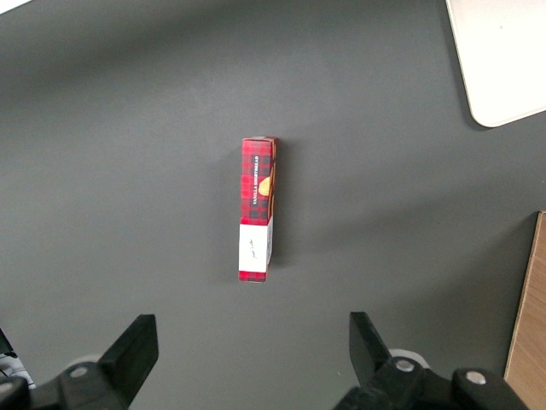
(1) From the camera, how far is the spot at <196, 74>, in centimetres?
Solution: 52.9 cm
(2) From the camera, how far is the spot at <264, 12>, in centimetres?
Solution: 50.0 cm
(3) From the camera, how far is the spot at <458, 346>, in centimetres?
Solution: 60.7 cm
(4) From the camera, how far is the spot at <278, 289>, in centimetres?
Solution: 60.9 cm
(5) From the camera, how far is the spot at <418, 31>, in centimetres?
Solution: 49.0 cm
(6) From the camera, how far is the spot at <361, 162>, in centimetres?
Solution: 54.3 cm
